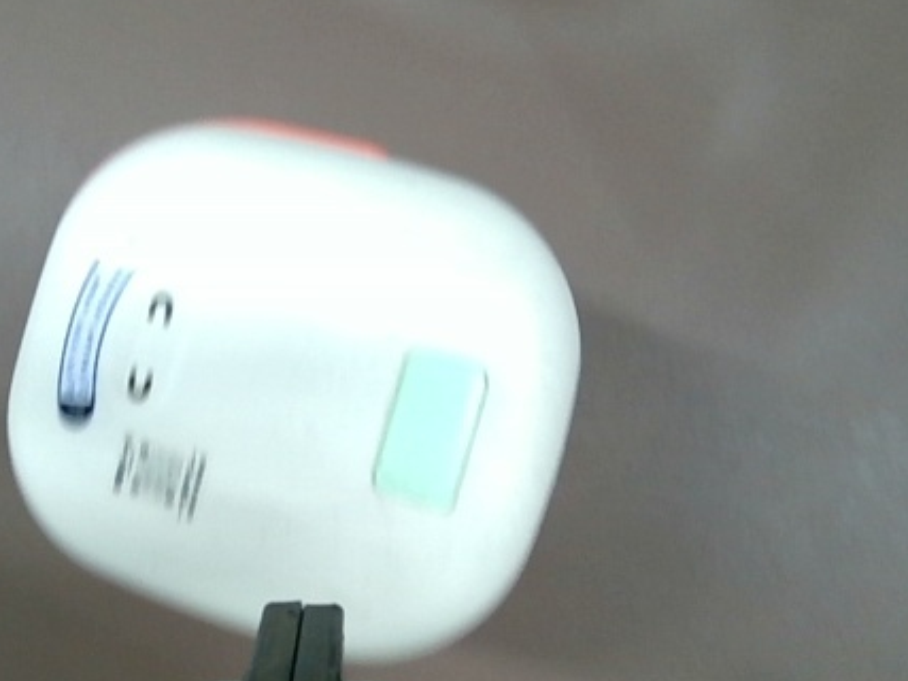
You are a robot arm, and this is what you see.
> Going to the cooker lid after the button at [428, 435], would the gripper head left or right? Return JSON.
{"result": "left"}
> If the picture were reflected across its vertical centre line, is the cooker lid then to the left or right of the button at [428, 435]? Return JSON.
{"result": "right"}
